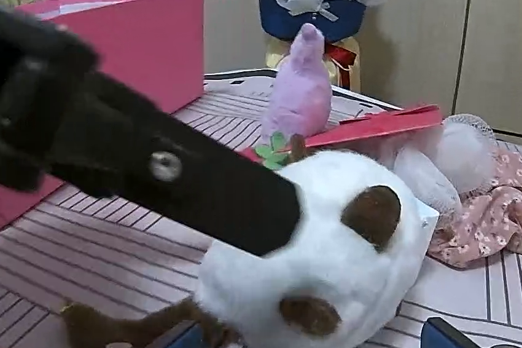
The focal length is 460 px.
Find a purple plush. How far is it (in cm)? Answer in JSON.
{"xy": [301, 90], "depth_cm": 28.7}
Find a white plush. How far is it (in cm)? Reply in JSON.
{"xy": [328, 262], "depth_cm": 13.2}
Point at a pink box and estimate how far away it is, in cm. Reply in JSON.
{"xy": [148, 37], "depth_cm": 32.8}
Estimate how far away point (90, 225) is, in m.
0.24
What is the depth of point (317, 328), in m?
0.14
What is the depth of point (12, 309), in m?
0.17
